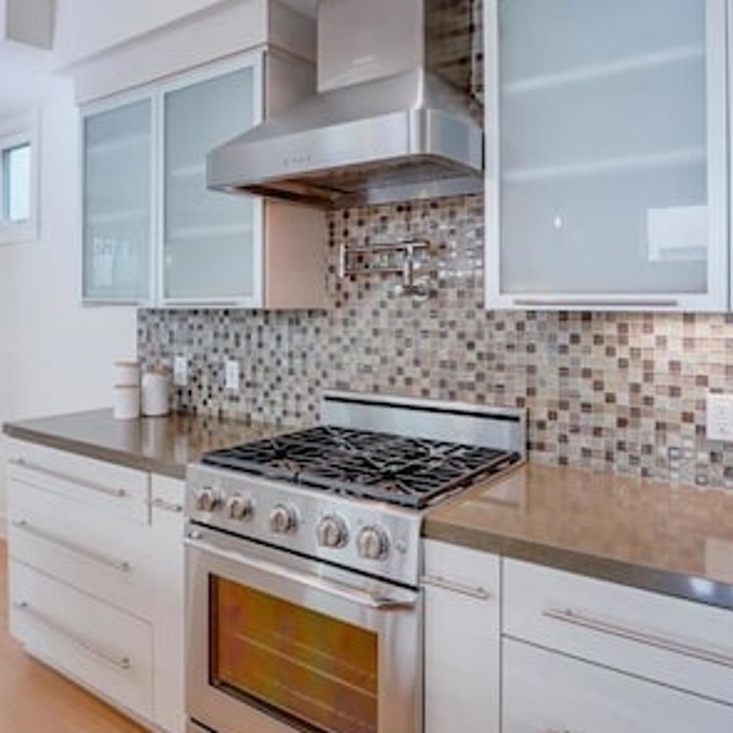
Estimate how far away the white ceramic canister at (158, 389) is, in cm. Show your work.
Endpoints: (156, 367), (156, 416)
True span ≈ 20.3 cm
Span in the image = 416 - 367 = 49 px
Focal length ≈ 700 px
Distance from the camera = focal length * true span / span in the image = 700 * 20.3 / 49 = 290.0 cm
